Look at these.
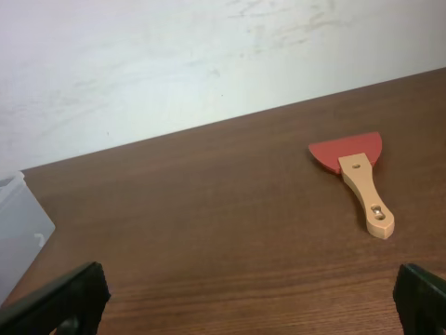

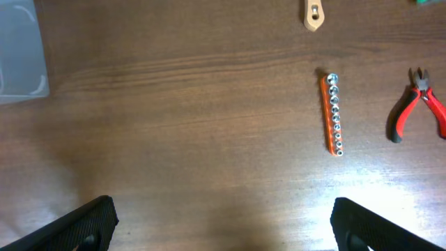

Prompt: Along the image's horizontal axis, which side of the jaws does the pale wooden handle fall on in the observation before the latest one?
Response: Right

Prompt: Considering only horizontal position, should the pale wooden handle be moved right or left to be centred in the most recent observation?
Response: Left

